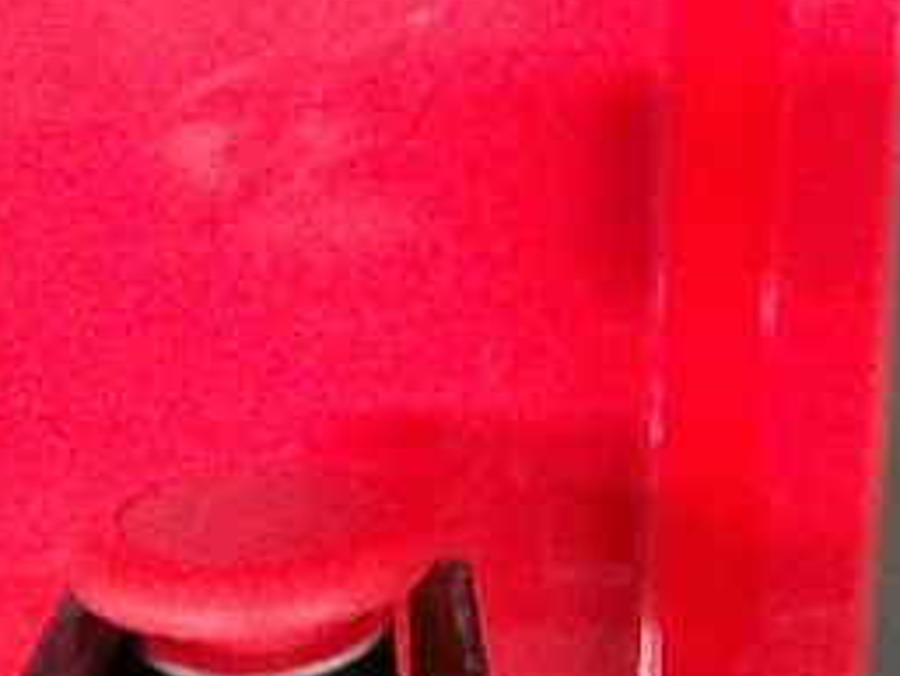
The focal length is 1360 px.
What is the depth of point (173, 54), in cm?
19.4
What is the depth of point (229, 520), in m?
0.153
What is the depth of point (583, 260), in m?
0.195
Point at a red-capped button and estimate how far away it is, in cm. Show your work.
Position in the image: (246, 572)
Edge pixels: (78, 572), (418, 572)
Size in pixels = 418 - 78 = 340 px
Actual size ≈ 3.6 cm
Depth = focal length · actual size / size in pixels = 1360 · 3.6 / 340 = 14.4 cm
